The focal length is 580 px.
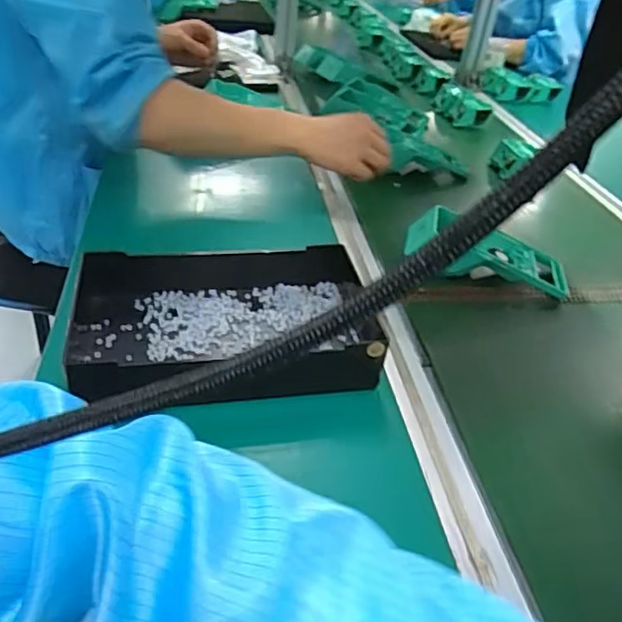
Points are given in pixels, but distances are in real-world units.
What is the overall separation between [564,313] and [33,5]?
72.5 centimetres

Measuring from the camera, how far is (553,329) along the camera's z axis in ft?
2.063

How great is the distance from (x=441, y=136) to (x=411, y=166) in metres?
0.255

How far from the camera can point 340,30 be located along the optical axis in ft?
7.297

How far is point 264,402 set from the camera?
0.491 metres

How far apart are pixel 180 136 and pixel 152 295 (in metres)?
0.254

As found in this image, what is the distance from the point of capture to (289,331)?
22.16 inches

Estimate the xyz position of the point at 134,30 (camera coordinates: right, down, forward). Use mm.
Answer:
(-210, -333, 693)

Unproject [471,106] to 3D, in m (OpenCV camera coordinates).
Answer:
(0.325, -0.415, 1.184)

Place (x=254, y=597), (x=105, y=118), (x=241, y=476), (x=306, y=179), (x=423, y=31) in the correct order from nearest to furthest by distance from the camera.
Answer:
(x=254, y=597) → (x=241, y=476) → (x=105, y=118) → (x=306, y=179) → (x=423, y=31)

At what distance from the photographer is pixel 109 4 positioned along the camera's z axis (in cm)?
69.8

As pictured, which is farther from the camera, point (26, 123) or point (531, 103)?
point (531, 103)

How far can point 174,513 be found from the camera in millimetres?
249

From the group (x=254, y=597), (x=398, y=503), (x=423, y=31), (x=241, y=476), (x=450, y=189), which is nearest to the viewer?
(x=254, y=597)

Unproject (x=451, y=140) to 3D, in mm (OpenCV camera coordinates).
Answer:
(279, -338, 1159)

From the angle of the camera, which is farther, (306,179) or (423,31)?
(423,31)

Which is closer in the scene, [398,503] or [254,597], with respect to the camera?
[254,597]

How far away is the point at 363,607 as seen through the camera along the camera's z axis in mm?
234

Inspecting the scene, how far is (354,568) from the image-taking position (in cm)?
24.5

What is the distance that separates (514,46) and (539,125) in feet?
0.999

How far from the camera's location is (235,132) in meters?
0.756

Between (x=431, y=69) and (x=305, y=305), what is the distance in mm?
967

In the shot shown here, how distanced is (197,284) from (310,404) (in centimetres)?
18.5
